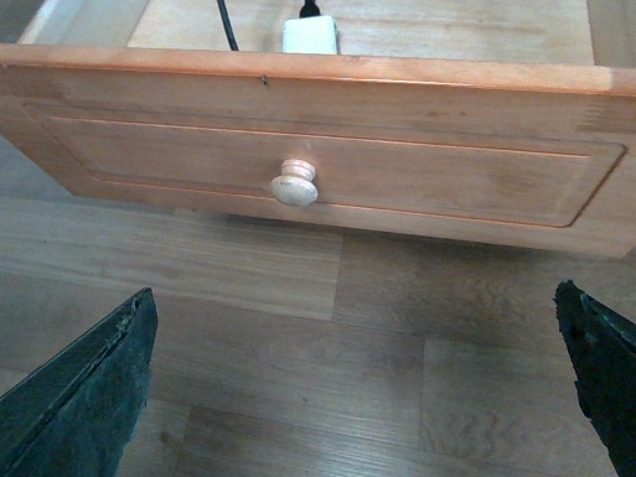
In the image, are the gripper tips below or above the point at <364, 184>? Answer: below
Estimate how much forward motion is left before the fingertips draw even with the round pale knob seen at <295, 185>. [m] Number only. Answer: 0.14
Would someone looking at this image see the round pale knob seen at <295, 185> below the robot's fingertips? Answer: no
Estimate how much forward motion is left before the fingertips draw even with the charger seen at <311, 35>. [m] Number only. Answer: 0.27
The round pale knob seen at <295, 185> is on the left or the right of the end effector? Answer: left
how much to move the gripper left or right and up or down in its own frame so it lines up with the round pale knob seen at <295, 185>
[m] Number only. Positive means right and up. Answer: (-0.01, -0.05)
